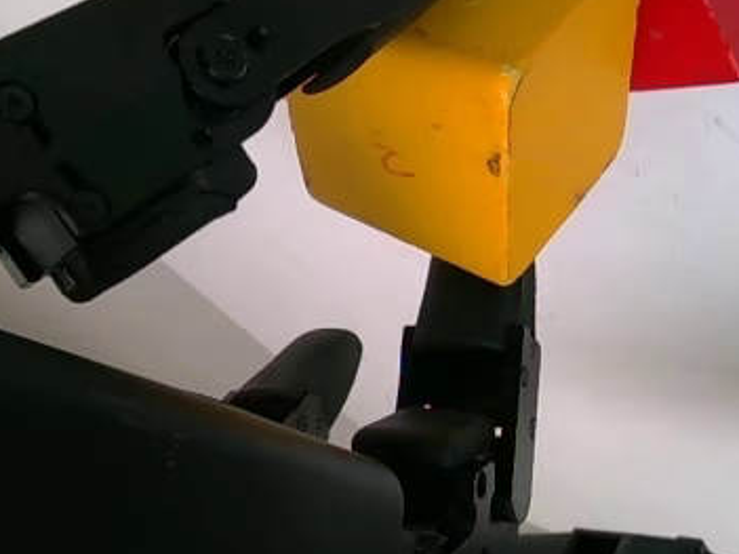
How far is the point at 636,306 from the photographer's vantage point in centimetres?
37.1

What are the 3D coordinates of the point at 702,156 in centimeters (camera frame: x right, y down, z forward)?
(10.4, -3.8, 26.4)

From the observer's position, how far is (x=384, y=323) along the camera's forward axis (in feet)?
1.86

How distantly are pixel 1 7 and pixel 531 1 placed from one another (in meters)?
0.40

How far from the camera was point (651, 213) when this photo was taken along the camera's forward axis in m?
0.30

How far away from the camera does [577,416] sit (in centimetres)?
52.9

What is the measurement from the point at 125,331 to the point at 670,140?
0.62 m

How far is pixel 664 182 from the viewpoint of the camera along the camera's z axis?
0.935ft

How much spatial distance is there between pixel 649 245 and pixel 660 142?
65 mm

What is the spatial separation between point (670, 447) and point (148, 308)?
1.603ft

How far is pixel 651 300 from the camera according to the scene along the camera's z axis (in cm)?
35.9

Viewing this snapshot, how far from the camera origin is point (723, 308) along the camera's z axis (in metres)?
0.34

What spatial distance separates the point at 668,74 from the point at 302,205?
0.31 meters

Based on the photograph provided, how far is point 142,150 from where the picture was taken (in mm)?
86

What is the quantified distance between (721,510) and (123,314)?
1.733 feet

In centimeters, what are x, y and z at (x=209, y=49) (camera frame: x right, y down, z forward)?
(-1.7, -2.5, 8.9)

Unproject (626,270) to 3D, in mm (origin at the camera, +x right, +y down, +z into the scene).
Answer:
(106, -3, 348)

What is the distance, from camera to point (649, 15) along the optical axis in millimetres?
159
